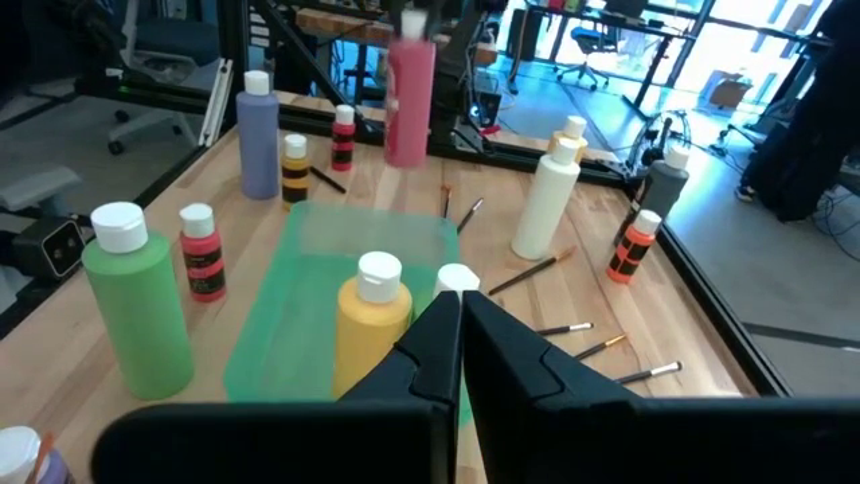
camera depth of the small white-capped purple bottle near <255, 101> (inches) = 20.5
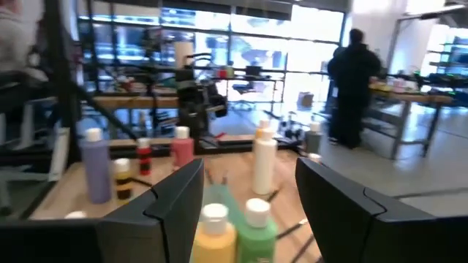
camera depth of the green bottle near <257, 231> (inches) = 10.4
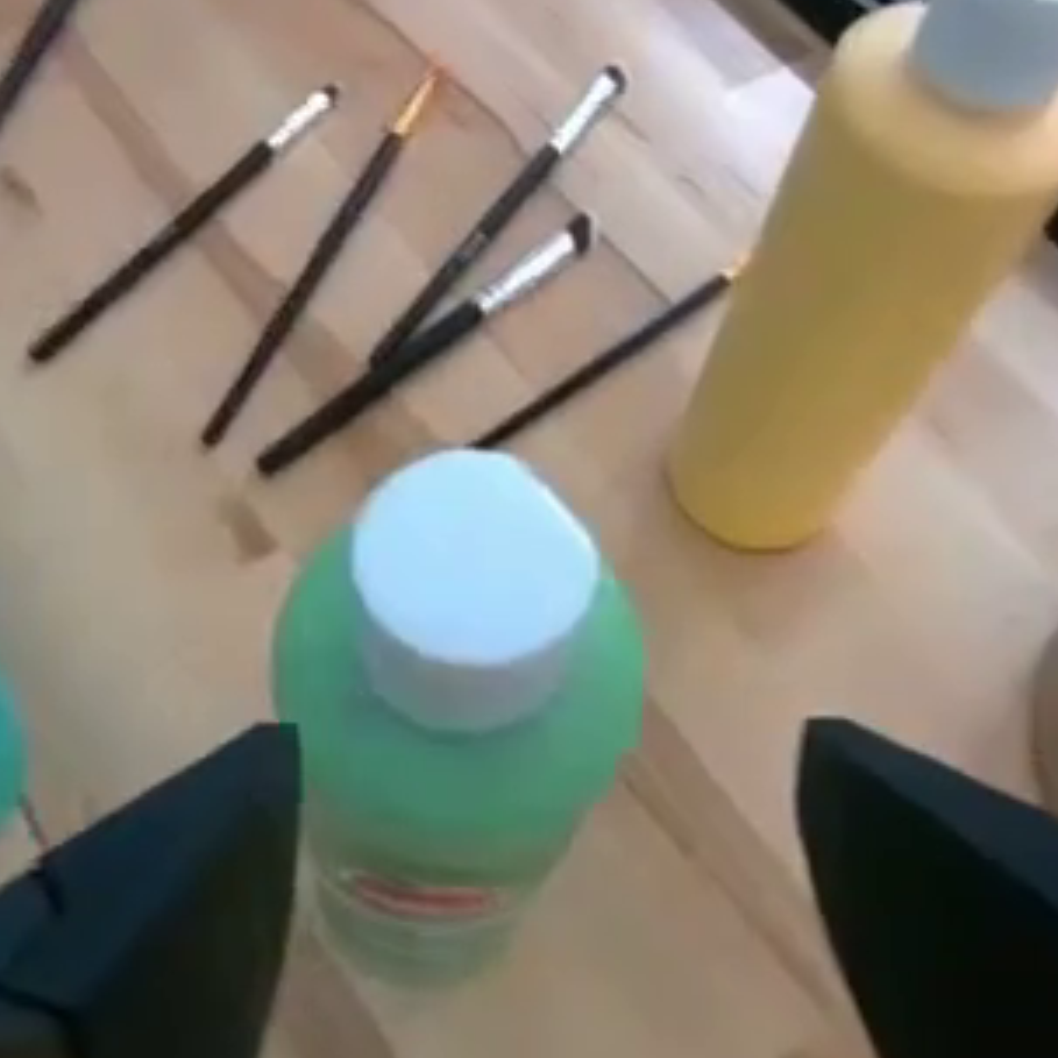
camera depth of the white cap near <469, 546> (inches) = 4.9
